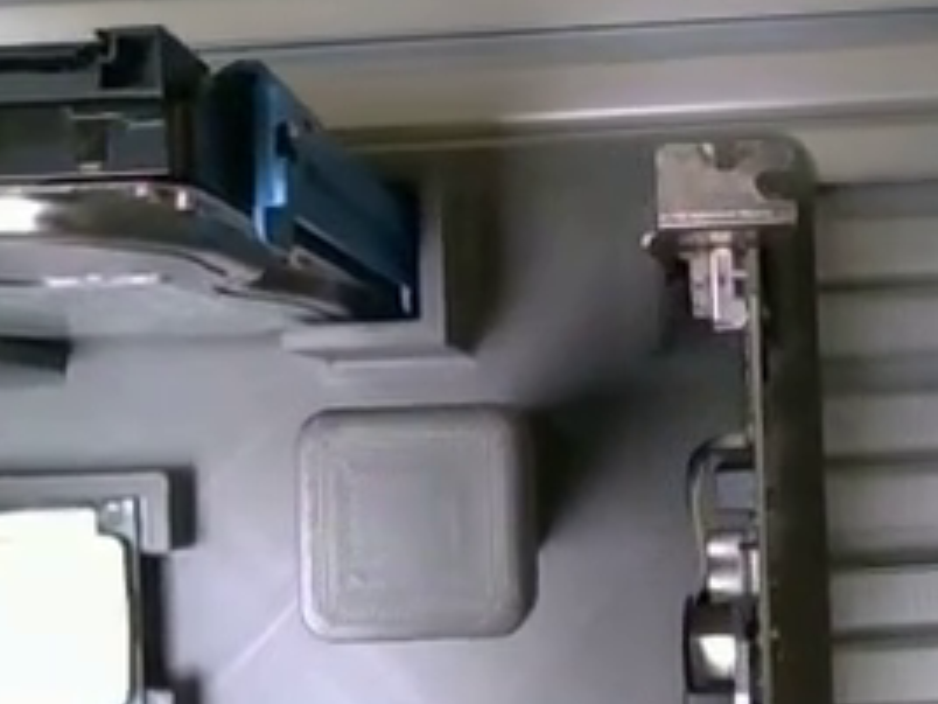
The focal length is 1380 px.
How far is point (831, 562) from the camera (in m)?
0.314
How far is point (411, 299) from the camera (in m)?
0.284
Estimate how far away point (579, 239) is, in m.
0.313
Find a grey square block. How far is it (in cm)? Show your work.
Position in the image: (421, 492)
Endpoints: (302, 523), (533, 523)
Size in pixels = 533 - 302 = 231 px
Physical size ≈ 2.9 cm
Depth = focal length · physical size / size in pixels = 1380 · 2.9 / 231 = 17.3 cm
